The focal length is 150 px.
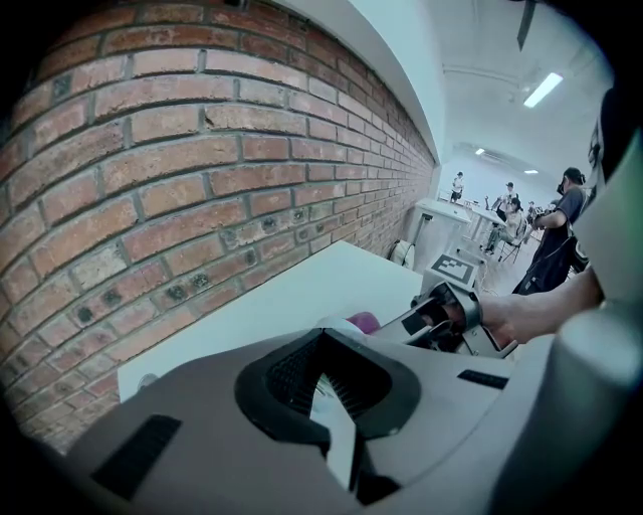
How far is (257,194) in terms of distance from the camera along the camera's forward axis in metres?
0.299

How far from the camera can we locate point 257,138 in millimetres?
245

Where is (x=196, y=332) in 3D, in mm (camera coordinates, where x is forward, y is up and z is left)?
(259, -168, 272)

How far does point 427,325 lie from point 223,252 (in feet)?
1.181

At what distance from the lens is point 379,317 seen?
0.326 m

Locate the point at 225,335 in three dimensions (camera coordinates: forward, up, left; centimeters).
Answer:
(26.8, -16.7, 19.8)

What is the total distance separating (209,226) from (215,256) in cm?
6.4

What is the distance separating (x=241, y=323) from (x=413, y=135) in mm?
1639

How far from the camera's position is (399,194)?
1.106 metres

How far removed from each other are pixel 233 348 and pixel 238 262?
0.607ft

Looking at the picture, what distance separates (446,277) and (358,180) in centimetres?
53.9

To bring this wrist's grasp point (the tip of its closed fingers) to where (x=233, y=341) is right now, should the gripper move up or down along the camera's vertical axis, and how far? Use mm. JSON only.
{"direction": "down", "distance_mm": 120}

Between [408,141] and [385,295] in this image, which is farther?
[408,141]

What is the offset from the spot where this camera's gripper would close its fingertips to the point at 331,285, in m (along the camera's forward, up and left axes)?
(0.302, -0.026, -0.023)

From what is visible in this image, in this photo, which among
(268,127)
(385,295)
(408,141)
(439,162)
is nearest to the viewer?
(268,127)

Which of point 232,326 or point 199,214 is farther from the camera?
point 232,326

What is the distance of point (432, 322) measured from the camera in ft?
0.450

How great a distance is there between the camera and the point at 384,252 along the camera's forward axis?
1332 mm

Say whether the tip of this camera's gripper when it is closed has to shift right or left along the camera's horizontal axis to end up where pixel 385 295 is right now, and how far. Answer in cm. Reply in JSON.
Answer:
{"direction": "right", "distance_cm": 16.8}

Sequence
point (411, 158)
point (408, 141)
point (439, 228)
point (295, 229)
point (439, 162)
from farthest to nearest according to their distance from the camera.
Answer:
1. point (439, 162)
2. point (439, 228)
3. point (411, 158)
4. point (408, 141)
5. point (295, 229)

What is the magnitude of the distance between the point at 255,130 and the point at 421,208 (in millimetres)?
1842

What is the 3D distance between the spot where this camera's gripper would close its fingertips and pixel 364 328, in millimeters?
82

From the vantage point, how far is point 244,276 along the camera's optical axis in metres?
0.348

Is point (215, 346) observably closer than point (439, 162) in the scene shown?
Yes

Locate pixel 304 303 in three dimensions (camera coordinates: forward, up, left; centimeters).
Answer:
(35.9, -11.5, 3.6)

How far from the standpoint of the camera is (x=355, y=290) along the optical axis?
0.398 metres

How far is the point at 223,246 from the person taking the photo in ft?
0.930
